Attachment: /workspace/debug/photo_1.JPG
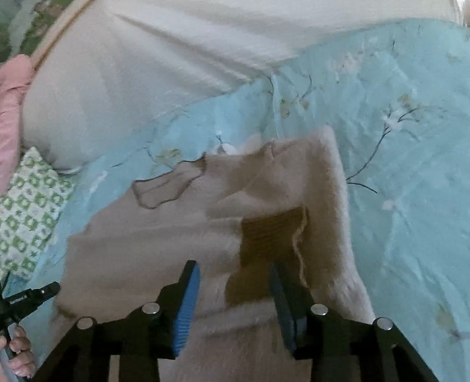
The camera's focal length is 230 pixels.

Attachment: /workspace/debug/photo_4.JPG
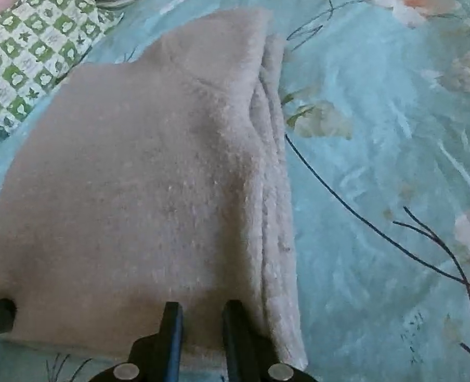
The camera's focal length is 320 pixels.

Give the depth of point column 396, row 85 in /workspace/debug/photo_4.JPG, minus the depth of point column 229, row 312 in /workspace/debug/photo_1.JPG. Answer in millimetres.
47 millimetres
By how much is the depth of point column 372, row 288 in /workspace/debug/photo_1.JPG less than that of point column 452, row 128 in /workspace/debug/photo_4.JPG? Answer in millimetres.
34 millimetres
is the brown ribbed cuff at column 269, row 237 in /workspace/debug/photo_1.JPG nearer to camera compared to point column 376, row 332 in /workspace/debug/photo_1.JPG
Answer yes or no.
no
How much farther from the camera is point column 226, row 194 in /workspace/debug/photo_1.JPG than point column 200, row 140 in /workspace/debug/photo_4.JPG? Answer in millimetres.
101 millimetres
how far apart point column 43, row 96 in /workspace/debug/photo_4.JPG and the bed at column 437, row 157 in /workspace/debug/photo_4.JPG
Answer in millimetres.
618 millimetres
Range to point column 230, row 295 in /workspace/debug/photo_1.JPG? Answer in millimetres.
159 millimetres
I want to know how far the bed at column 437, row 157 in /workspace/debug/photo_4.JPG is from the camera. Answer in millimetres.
148 millimetres
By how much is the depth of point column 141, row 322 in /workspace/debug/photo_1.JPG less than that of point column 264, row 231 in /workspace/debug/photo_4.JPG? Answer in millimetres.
56 millimetres
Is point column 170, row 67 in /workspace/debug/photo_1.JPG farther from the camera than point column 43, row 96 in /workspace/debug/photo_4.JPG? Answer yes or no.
no
